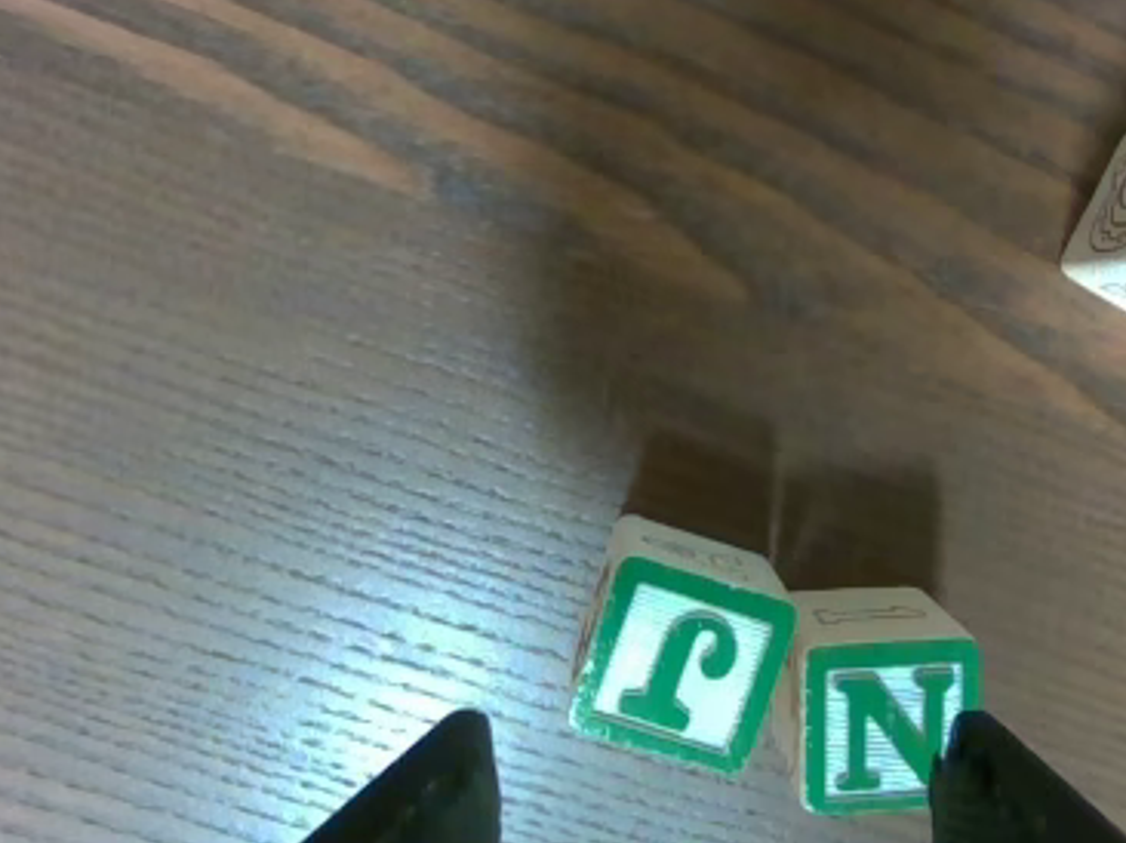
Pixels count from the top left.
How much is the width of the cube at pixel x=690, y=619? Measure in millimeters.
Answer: 31 millimeters
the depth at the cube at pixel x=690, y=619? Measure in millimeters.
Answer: 157 millimeters
